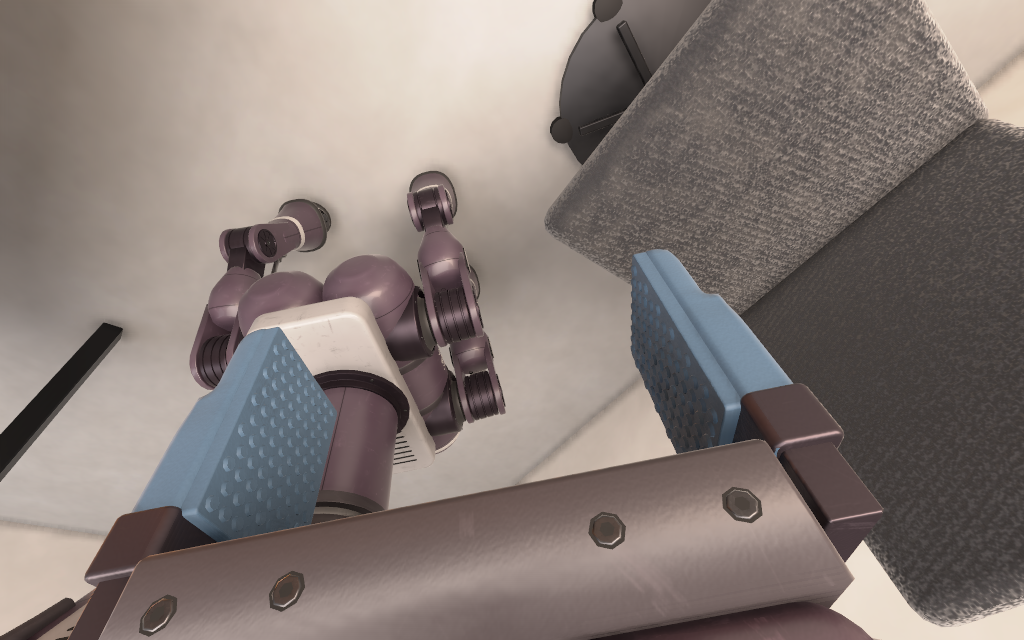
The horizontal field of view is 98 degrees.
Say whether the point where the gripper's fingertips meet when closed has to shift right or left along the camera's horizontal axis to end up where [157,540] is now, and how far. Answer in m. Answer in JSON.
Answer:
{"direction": "left", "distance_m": 0.047}

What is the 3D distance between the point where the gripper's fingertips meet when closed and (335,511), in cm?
54.9

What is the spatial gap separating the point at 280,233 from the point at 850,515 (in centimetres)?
106.2

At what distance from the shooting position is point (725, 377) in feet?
0.271

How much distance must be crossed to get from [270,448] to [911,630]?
4.172ft

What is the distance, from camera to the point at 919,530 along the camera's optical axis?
0.529 m

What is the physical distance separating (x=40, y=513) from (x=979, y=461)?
290.8 centimetres

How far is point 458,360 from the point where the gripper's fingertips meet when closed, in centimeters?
82.5

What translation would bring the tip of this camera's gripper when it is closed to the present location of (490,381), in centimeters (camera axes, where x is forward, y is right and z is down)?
(81.2, -3.3, 12.3)

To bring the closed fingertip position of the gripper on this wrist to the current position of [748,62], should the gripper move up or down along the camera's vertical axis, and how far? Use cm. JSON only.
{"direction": "up", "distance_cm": 33.3}

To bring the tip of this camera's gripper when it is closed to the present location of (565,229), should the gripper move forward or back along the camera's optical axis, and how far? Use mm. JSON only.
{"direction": "forward", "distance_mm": 563}

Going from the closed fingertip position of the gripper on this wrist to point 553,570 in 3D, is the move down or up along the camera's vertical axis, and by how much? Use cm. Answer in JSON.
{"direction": "down", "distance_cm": 2.5}

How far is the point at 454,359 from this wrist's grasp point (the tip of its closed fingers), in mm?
828

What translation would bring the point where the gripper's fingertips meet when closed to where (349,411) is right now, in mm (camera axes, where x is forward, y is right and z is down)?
(554, -236, 134)

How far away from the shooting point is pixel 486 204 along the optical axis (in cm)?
120.8

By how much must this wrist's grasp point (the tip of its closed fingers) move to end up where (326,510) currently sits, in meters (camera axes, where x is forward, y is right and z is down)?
(0.442, -0.225, 0.238)

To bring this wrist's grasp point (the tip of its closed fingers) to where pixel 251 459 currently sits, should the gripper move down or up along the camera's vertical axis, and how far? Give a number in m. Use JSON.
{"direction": "down", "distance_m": 0.024}

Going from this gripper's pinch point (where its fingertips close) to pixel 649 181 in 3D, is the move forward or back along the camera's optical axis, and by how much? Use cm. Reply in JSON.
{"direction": "forward", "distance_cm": 52.7}

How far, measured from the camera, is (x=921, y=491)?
541mm

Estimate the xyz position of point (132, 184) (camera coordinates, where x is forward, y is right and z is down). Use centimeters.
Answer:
(107.6, -91.2, -32.6)
